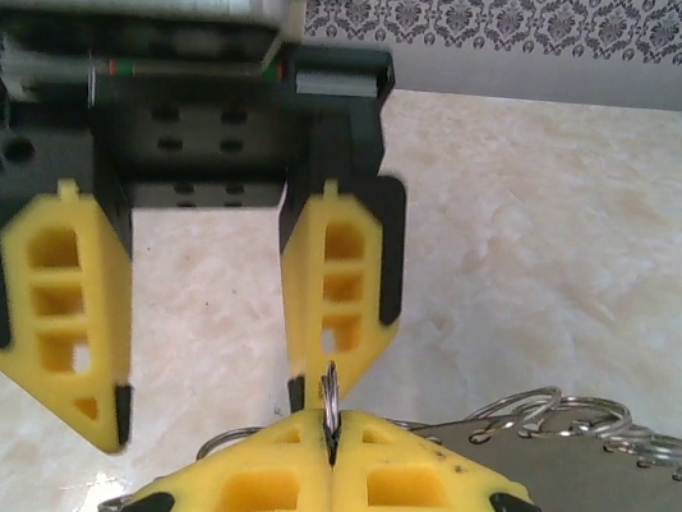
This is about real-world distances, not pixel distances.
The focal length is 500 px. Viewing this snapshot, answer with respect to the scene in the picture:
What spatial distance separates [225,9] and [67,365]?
0.299 feet

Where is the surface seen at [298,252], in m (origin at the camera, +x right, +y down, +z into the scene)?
(-0.012, -0.001, 0.136)

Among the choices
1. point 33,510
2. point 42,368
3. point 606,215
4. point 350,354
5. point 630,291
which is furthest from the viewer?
point 606,215

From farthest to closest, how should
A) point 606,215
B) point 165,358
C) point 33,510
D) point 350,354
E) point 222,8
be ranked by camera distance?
point 606,215 > point 165,358 > point 33,510 > point 350,354 > point 222,8

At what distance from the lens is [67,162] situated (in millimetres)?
111

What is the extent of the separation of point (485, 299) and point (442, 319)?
36mm

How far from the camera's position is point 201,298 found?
0.304 metres

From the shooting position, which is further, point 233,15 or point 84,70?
point 84,70

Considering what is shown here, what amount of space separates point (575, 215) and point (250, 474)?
1.266ft

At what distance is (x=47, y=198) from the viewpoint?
0.356 ft

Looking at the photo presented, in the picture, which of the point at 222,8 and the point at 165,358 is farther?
the point at 165,358

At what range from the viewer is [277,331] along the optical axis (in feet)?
0.942

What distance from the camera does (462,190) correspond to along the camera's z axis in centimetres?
41.6

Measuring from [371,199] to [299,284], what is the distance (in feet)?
0.095

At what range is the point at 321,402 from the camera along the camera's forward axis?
0.128 metres

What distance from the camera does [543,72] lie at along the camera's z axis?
2.031 ft

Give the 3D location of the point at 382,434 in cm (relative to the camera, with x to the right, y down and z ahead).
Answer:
(0.7, 2.9, 8.1)

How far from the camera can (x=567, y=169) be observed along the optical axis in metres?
0.455

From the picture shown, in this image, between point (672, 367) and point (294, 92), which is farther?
point (672, 367)

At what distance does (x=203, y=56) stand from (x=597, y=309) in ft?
0.990

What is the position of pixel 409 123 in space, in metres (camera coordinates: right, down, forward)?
(0.070, -0.136, 0.513)

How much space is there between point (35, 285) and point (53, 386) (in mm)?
23

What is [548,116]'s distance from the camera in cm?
54.6
